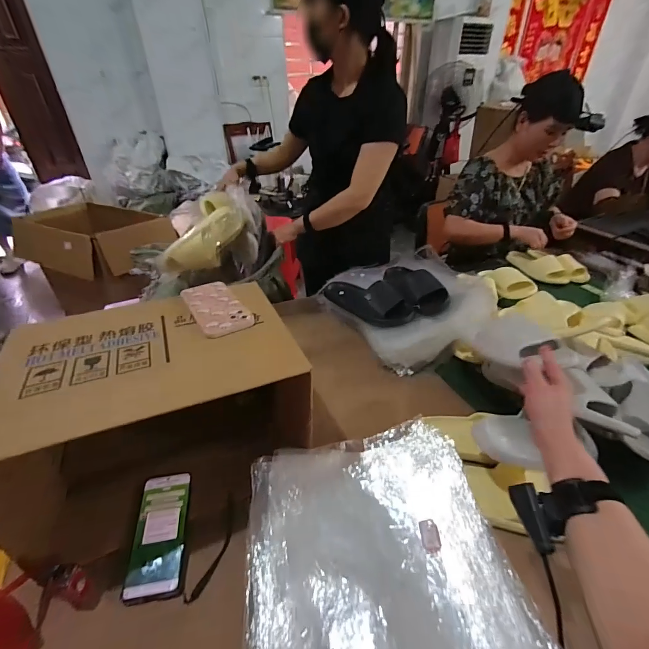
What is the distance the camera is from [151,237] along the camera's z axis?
6.062 feet

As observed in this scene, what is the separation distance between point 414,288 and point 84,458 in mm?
827

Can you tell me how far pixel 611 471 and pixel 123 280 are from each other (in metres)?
2.063

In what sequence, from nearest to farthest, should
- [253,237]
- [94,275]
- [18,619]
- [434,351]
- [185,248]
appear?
[18,619] < [434,351] < [185,248] < [253,237] < [94,275]

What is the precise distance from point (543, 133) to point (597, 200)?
92.7 centimetres

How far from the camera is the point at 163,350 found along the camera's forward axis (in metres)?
0.496

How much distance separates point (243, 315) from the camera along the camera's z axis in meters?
0.557

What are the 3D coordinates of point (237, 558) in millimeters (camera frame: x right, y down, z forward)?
(-126, 339, 492)

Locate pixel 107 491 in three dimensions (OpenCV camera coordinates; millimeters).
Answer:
(-343, 264, 538)

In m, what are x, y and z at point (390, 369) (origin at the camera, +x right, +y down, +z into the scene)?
(0.162, 0.112, 0.837)

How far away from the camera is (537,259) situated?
1.326 metres

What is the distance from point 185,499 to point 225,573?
12.3cm

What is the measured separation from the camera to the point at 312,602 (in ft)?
1.432

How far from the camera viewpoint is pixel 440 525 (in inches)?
19.45

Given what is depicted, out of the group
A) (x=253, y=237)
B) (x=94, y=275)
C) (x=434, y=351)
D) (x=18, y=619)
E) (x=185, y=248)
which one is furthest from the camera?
(x=94, y=275)

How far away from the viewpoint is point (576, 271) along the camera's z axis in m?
1.276

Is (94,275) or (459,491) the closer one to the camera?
(459,491)

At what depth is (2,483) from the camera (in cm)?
39.8

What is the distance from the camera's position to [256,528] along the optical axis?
499mm

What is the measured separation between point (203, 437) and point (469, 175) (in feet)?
4.459

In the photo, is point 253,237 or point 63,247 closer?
point 253,237

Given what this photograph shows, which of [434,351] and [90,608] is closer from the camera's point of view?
[90,608]

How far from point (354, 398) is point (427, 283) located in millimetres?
396
